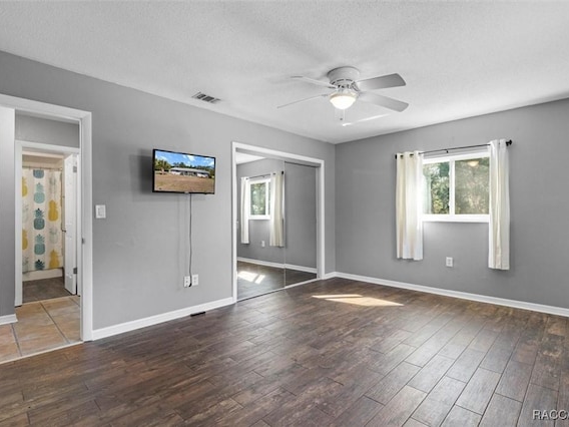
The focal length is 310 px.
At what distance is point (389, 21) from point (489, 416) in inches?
103

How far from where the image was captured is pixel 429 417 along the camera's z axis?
1.84 metres

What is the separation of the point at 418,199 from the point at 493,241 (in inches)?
44.6

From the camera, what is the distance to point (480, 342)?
2.89 metres

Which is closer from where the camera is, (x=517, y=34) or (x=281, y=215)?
(x=517, y=34)

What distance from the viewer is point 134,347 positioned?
2838 millimetres

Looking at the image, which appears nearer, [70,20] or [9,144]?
[70,20]

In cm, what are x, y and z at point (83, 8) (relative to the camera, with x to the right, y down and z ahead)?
(-130, -133, 201)

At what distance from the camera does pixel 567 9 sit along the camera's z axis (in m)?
2.00

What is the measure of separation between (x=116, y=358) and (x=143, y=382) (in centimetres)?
55

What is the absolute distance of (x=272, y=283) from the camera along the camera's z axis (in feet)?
16.7

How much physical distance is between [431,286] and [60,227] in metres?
6.78

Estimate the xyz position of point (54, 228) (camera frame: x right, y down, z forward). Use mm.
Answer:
(-4472, 282, 6047)

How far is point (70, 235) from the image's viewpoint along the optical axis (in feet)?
16.5

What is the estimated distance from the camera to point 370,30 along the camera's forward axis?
224cm

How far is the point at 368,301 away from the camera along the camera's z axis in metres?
4.26

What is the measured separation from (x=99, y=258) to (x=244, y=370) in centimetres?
181

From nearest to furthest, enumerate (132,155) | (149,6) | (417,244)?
(149,6) → (132,155) → (417,244)

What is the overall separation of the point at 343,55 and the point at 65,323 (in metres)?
4.00

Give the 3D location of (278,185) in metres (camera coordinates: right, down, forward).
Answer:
(-0.10, -0.49, 5.53)

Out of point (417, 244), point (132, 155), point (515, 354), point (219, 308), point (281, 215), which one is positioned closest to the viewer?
point (515, 354)

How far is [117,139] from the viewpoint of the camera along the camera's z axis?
10.4 ft

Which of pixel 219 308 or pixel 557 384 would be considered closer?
pixel 557 384
